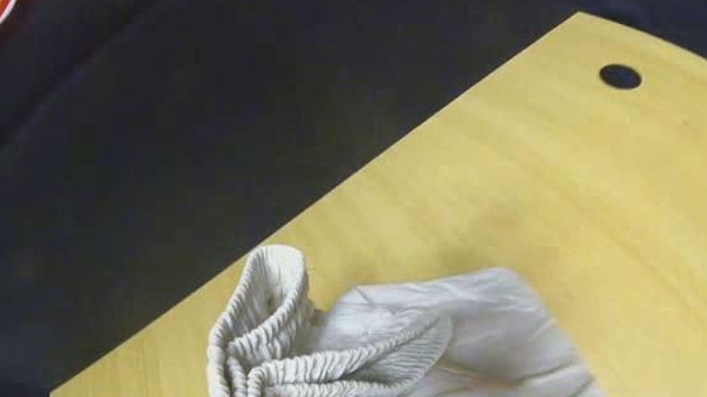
Give me the depth of the table @ (564,186).
36.5 centimeters

What is the distance between the camera and point (400,233)?
41.7 centimeters

Check which of point (467,54) and point (563,178) is farther from the camera.
Point (467,54)

Camera-to-point (22,328) range?
37.8 centimeters

Distance of point (184,205) from the lens?
40.2 centimeters

How far into the scene is point (158,123), counting from the camera?
34.2 centimeters

